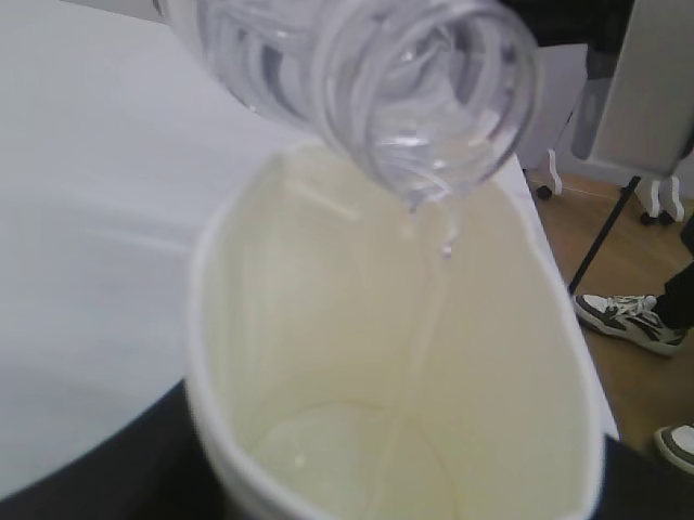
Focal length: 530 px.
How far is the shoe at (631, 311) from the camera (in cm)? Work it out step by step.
Real span ≈ 13.0 cm
Endpoints: (622, 338), (637, 295)
Apparent span = √((637 − 622)² + (338 − 295)²) = 46 px
Distance = focal length × real span / apparent span = 530 × 13.0 / 46 = 149.8 cm
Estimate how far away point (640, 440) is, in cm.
116.9
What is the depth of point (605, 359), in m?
1.350
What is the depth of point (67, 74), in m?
0.393
